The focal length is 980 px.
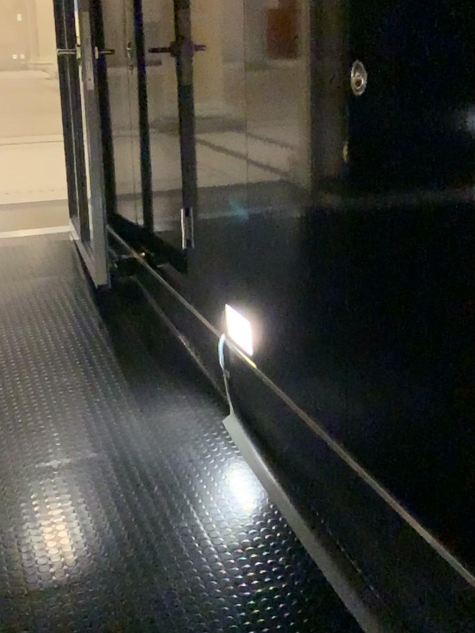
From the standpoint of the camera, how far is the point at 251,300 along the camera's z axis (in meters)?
3.30

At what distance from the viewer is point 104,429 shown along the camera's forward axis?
3.28 metres

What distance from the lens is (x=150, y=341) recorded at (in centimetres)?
402

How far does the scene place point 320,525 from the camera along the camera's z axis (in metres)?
2.72

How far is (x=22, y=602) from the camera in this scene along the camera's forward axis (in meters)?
2.42

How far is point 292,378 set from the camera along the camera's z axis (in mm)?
2946

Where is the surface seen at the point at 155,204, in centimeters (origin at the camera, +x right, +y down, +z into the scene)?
(-39, -53, 458)

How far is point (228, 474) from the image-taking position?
3012 mm

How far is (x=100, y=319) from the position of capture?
4320mm

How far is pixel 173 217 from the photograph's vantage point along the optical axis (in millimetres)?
4495
